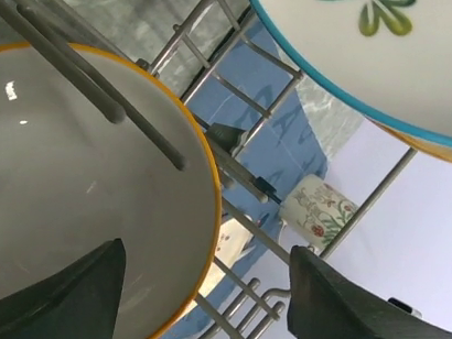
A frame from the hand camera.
- How far is the dish rack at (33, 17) from my fingertips? In cm, please.
- ~9.6 cm
